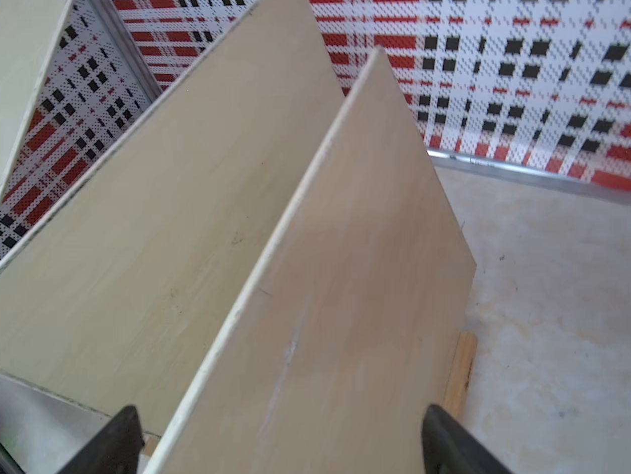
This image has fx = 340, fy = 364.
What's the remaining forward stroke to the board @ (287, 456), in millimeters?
67 millimeters
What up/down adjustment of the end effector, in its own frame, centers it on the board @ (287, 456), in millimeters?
down: 118 millimeters
